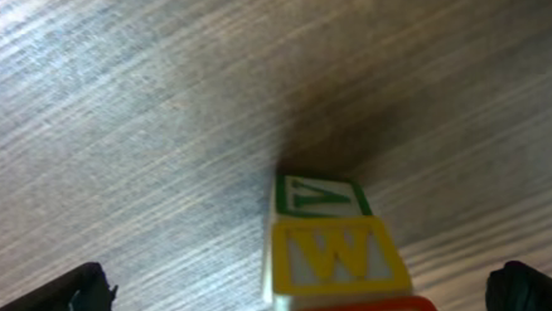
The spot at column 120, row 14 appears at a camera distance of 12.3 centimeters.
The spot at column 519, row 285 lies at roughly 8.4 centimeters from the camera.
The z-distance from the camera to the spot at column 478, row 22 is 12.1 centimeters.
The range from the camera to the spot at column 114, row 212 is 14.7 centimeters.
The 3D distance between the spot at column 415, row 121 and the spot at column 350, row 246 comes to 5.5 centimeters.
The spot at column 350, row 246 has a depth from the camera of 10.0 centimeters.
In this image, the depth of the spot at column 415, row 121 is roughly 13.3 centimeters.
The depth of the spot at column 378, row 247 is 9.9 centimeters.
